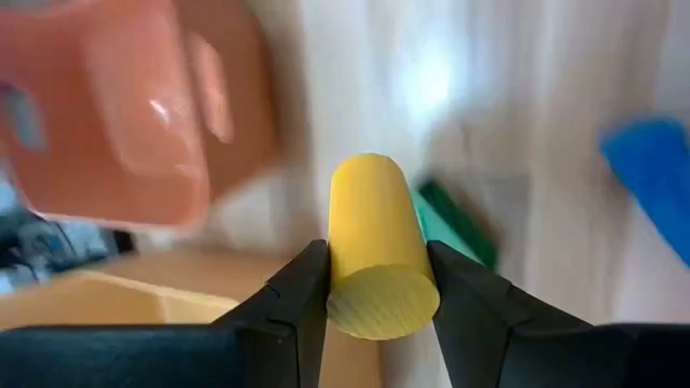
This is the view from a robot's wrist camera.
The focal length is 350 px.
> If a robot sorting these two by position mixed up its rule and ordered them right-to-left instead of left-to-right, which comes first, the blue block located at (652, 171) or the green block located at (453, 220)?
the blue block
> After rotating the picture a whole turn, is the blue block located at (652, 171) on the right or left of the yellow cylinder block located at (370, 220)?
right
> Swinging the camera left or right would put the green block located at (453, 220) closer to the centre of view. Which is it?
right
